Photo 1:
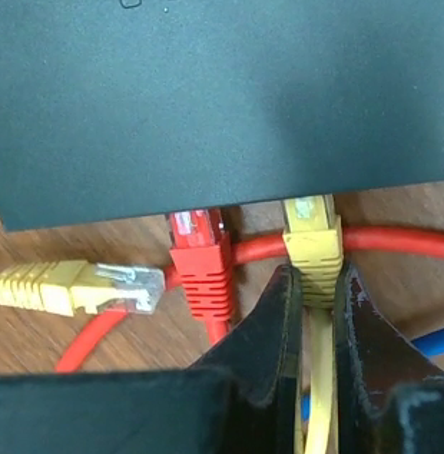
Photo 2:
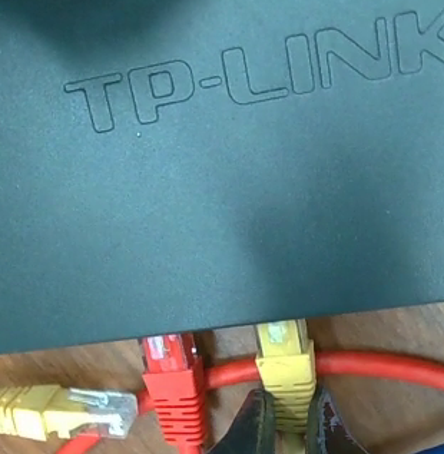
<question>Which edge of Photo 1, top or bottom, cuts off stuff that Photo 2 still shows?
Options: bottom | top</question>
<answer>top</answer>
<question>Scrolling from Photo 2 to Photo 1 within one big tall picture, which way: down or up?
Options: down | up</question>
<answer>down</answer>
